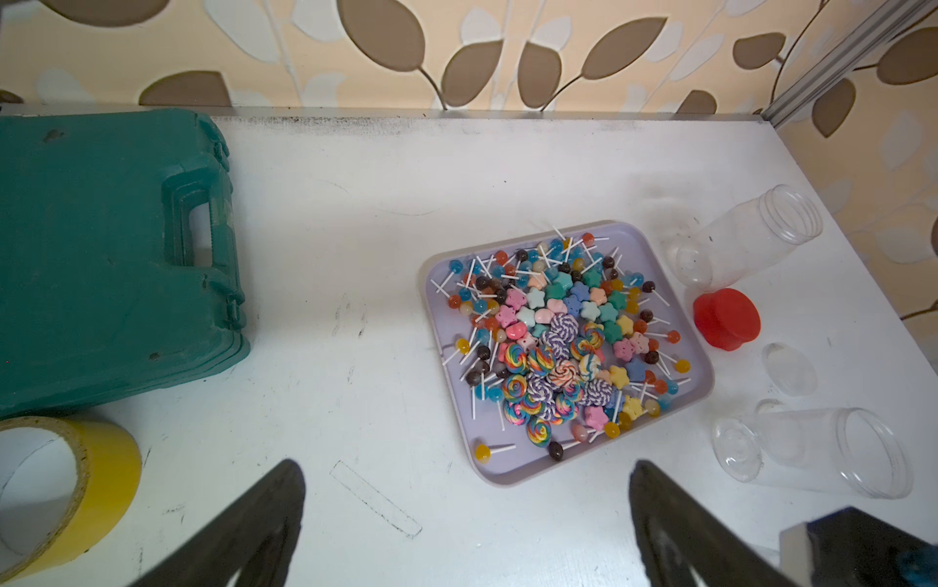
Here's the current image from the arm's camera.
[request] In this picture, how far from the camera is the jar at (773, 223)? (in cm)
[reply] 33.7 centimeters
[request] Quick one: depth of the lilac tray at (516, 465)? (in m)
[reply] 0.314 meters
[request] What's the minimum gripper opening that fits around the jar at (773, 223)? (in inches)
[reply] 2.8 inches
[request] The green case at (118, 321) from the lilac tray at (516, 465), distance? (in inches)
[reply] 13.4 inches
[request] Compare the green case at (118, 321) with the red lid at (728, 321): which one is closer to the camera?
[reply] the green case
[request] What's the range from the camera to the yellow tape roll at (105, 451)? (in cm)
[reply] 23.1 centimeters
